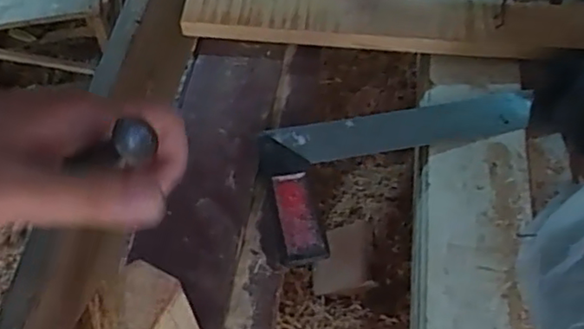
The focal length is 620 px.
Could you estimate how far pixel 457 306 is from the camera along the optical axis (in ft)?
1.61

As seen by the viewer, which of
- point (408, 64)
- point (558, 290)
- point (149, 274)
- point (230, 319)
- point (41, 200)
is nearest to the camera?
point (41, 200)

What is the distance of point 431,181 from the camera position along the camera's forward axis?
556 millimetres

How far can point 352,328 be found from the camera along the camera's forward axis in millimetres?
837

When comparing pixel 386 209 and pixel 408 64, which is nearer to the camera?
pixel 386 209

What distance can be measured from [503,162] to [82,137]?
0.40 m

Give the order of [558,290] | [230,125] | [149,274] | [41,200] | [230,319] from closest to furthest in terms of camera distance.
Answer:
1. [41,200]
2. [149,274]
3. [558,290]
4. [230,319]
5. [230,125]

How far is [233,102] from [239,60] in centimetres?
5.1

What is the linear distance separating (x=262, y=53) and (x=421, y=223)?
0.23 m

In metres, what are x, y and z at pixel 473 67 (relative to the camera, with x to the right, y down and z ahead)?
(0.180, -0.097, 0.615)

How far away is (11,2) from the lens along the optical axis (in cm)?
124.2

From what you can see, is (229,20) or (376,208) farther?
(376,208)

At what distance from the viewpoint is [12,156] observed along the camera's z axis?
0.25 meters

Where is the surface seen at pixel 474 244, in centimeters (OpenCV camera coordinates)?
(15.2, 6.7, 51.8)

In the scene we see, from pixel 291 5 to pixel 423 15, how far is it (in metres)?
0.13

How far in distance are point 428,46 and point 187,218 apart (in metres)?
0.29

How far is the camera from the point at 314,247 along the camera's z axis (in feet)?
1.70

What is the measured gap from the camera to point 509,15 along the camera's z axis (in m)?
0.61

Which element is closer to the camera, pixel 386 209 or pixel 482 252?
pixel 482 252

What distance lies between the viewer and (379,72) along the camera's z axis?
1179 mm

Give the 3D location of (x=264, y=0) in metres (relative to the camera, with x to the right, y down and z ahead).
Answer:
(-0.027, -0.164, 0.619)

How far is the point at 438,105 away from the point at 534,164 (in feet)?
0.33

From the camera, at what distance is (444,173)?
558 millimetres
